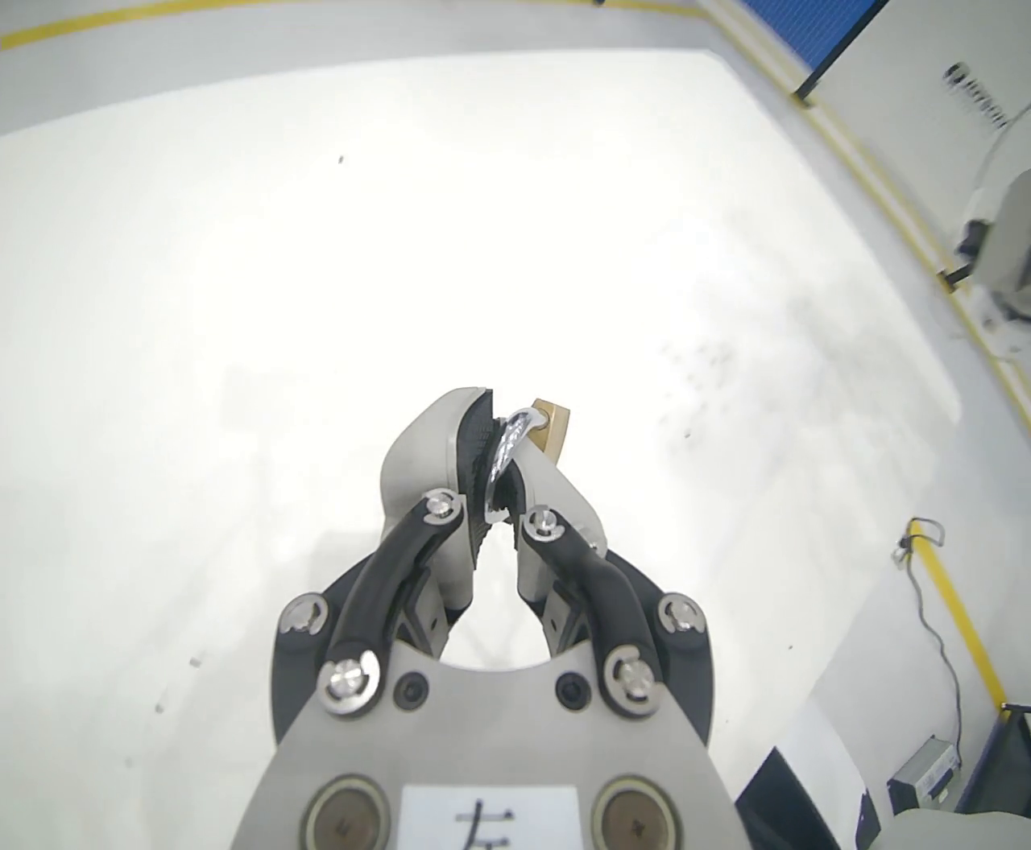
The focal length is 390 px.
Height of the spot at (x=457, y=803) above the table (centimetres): 16.5
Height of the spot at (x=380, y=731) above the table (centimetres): 15.6
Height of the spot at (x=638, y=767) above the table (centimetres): 17.0
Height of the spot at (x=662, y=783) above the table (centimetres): 17.2
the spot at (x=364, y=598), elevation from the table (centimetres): 14.2
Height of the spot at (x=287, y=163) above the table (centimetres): 0.0
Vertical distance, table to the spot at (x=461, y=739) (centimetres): 16.1
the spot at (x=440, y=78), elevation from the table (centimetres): 0.0
